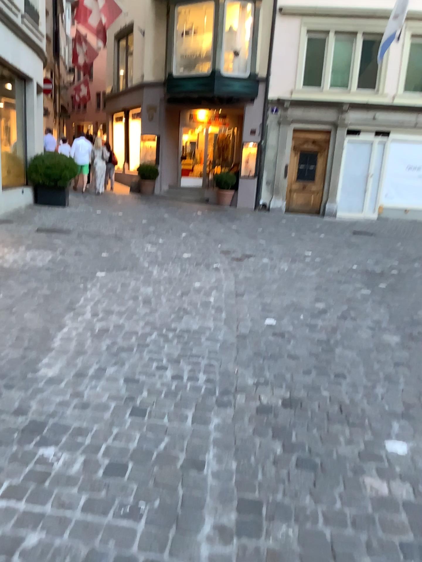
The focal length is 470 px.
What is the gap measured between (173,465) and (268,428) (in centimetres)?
54

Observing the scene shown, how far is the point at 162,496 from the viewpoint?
1.74m

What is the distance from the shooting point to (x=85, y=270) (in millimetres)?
4766

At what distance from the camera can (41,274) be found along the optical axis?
4.47 meters

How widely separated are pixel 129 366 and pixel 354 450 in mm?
1334

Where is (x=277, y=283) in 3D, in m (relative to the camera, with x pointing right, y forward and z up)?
(0.69, 4.79, -0.09)

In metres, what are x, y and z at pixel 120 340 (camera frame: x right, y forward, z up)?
(-0.60, 3.14, -0.44)

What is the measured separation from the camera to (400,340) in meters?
3.45

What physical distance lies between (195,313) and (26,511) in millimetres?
2299

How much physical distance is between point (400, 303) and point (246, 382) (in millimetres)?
2290

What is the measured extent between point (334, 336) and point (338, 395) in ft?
3.10

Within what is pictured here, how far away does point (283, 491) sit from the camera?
180 cm

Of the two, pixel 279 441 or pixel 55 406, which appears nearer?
pixel 279 441

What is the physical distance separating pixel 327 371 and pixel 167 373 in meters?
1.00

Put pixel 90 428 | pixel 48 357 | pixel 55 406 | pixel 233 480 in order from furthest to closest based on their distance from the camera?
pixel 48 357 > pixel 55 406 > pixel 90 428 > pixel 233 480

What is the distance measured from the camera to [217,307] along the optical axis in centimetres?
398

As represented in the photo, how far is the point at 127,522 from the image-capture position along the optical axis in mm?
1602

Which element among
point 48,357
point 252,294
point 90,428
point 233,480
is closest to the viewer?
point 233,480

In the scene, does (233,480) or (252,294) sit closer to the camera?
(233,480)

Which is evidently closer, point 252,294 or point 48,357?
point 48,357

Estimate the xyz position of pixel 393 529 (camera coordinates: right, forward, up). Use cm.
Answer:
(65, 166, -91)

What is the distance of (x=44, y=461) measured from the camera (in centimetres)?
187

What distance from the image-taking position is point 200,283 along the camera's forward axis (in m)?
4.64
